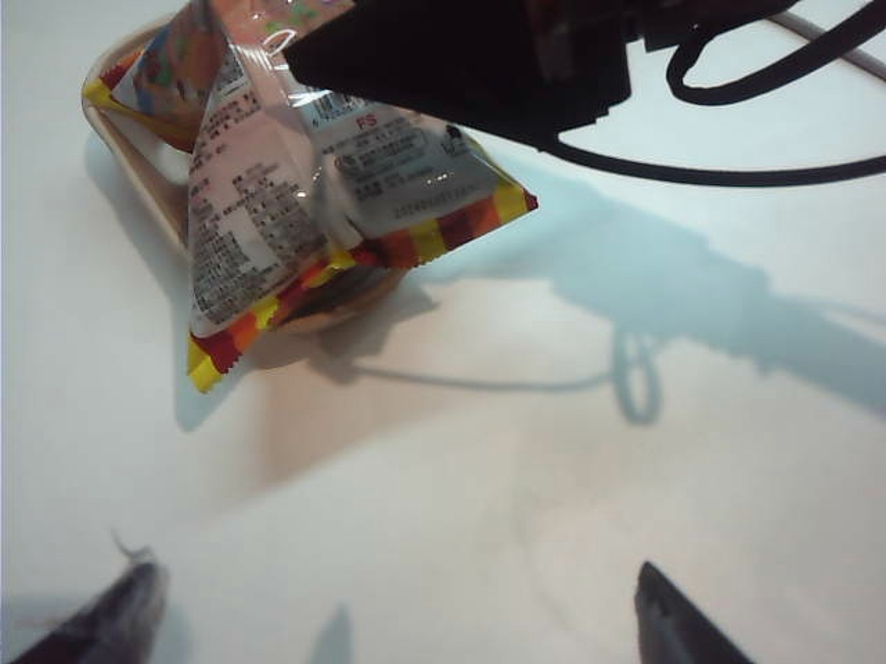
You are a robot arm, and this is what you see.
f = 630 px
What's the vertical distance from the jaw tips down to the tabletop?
18.4 centimeters
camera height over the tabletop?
28.7 centimeters
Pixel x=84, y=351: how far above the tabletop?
0.0 centimeters
